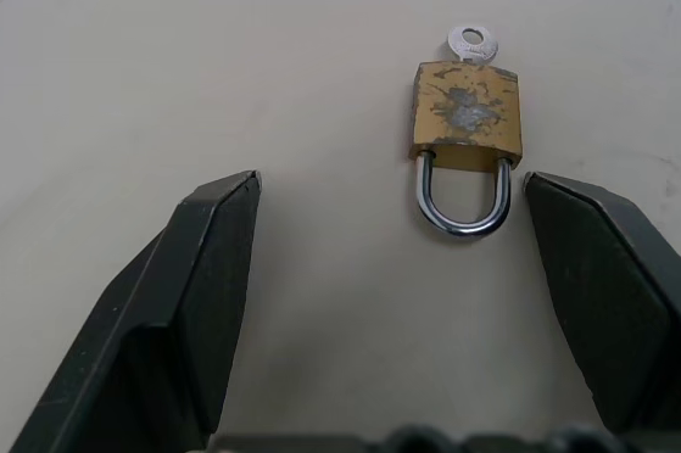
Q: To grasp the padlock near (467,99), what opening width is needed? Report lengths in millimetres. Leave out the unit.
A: 22
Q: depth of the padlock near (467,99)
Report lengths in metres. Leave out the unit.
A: 0.102
